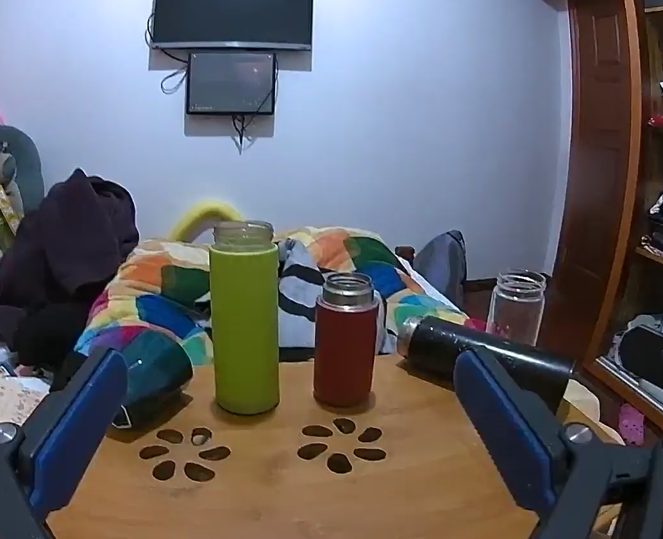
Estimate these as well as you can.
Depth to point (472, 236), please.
2.25 m
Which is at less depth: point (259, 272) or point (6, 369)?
point (259, 272)
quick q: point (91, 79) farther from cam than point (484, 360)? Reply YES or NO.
YES
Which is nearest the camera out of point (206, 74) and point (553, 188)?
point (206, 74)
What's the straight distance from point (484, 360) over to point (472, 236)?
2.30 m
